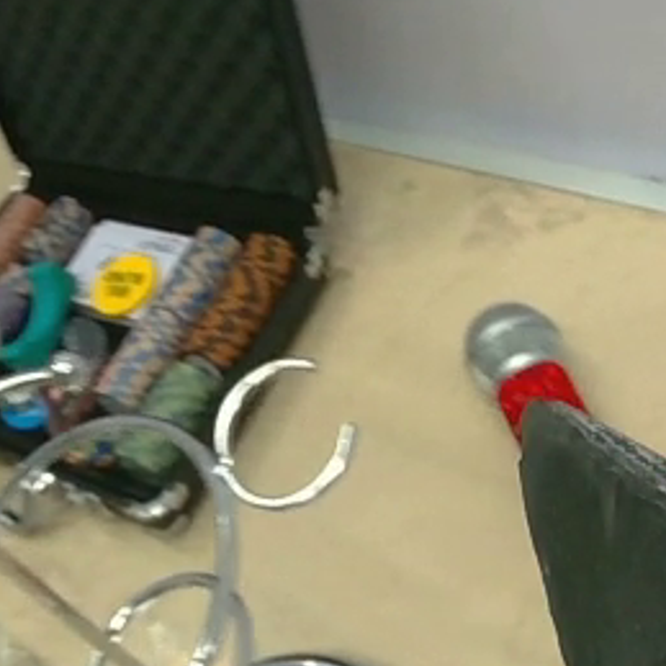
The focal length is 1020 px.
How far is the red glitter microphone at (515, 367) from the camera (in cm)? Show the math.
Real span ≈ 4.6 cm
Edge pixels: (478, 383), (561, 349)
Span in pixels = √((561 - 478)² + (383 - 349)²) = 90 px
Distance = focal length × real span / span in pixels = 1020 × 4.6 / 90 = 52.1 cm
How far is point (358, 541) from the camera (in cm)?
54.0
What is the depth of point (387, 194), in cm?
68.9
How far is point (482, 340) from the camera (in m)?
0.530
